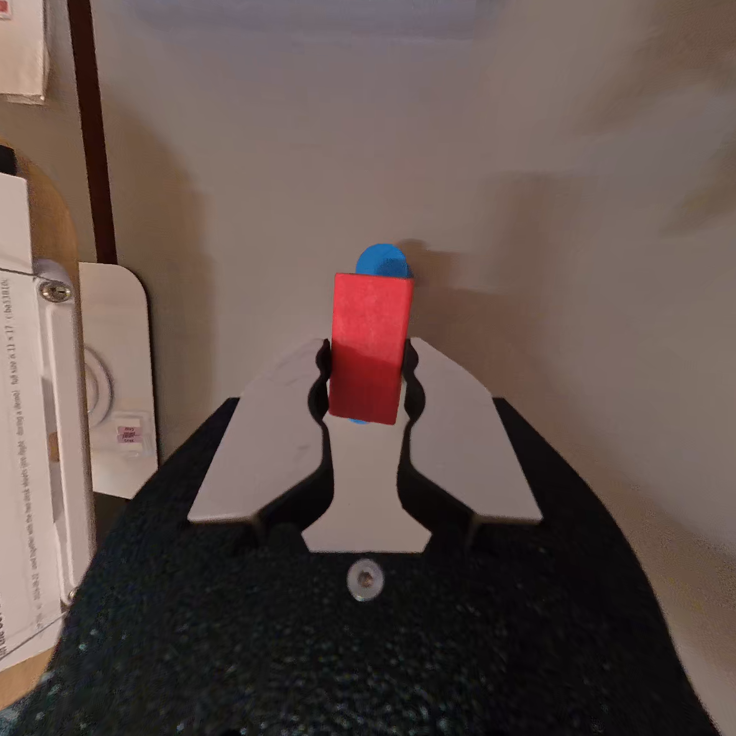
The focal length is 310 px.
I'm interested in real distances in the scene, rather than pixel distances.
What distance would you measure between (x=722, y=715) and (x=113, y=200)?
65.1 cm

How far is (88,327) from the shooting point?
0.924ft

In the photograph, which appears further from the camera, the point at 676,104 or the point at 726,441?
the point at 726,441

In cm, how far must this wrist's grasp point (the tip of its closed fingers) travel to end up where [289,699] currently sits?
11.7

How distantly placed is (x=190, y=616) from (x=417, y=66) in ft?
0.940

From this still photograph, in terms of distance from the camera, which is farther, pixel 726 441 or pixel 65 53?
pixel 65 53

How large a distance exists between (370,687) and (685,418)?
27.9 cm

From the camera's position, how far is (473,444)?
0.077 meters

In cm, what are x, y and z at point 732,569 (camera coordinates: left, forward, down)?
(-26.6, 22.6, 14.7)

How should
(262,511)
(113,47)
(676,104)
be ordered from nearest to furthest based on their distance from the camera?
(262,511), (676,104), (113,47)

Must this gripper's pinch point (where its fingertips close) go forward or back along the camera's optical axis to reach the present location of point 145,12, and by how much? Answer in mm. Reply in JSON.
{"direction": "forward", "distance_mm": 81}

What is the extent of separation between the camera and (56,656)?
1.76 inches

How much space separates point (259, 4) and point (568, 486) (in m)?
0.331

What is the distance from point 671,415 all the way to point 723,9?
23.5 cm

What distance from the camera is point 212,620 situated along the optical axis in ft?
0.146

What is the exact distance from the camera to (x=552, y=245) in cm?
20.7

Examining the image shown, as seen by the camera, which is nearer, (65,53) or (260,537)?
(260,537)

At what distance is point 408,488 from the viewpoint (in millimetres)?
72

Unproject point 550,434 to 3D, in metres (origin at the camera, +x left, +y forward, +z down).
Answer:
(-0.137, 0.231, 0.050)

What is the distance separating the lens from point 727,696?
0.804ft

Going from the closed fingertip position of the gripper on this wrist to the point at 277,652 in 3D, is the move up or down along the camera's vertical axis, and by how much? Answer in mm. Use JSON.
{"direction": "down", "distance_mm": 49}

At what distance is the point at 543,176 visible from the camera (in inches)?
7.89

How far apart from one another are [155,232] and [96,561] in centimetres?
28.1

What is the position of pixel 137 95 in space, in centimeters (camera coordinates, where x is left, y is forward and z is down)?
(17.7, 23.7, -20.9)

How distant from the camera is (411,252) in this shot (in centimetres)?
22.4

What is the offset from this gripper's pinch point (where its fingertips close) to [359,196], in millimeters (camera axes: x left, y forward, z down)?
(6, 80, -113)

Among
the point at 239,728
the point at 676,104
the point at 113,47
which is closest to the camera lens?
the point at 239,728
